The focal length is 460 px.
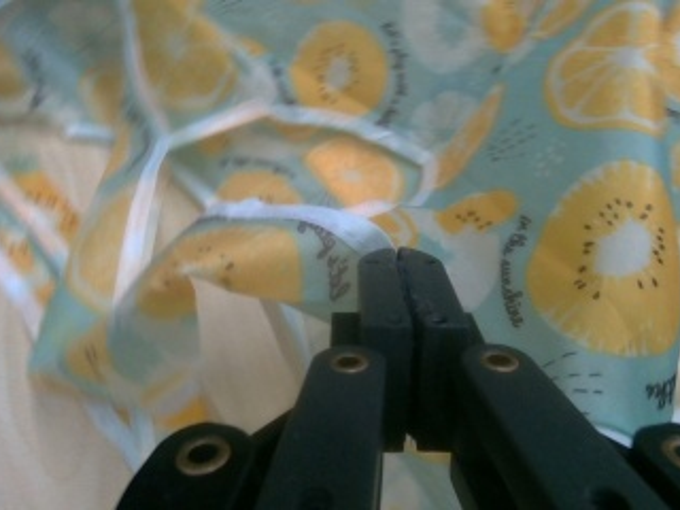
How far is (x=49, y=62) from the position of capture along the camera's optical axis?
0.743 ft

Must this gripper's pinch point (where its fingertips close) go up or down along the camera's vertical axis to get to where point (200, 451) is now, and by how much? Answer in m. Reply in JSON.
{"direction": "down", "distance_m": 0.019}

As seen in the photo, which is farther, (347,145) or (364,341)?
(347,145)

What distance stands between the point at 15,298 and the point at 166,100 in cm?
11.0

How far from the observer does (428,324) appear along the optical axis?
0.081 meters

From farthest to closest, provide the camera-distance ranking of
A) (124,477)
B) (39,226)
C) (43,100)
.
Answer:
(43,100) > (39,226) > (124,477)

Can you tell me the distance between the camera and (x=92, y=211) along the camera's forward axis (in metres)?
0.198

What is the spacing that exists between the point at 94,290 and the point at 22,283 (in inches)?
1.27

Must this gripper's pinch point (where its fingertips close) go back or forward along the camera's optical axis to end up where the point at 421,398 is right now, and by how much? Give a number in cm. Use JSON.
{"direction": "back", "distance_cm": 3.2}

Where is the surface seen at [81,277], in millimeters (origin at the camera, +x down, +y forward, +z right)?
(8, 178, -98)

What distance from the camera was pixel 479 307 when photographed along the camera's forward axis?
164mm

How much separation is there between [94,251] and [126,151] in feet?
0.183

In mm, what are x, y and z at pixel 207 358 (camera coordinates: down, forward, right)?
(39, 177, -50)

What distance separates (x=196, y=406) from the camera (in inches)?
6.57

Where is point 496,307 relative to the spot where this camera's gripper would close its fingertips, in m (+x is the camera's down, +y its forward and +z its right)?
(0.012, 0.049, 0.043)

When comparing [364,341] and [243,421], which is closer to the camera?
[364,341]

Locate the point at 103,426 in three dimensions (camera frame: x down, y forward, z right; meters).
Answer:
(0.059, 0.160, -0.081)

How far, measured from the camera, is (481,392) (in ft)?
0.213

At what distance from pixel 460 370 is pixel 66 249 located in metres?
0.178

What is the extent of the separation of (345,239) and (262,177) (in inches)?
4.00

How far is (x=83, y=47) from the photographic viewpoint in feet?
0.748

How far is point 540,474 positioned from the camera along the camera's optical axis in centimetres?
5.0

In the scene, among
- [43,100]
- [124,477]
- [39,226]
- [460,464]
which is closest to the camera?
[460,464]

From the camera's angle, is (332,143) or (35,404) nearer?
(35,404)

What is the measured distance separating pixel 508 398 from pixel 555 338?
8.1 cm

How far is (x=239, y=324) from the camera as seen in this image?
0.185 m

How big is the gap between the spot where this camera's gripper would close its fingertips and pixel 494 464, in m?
0.055
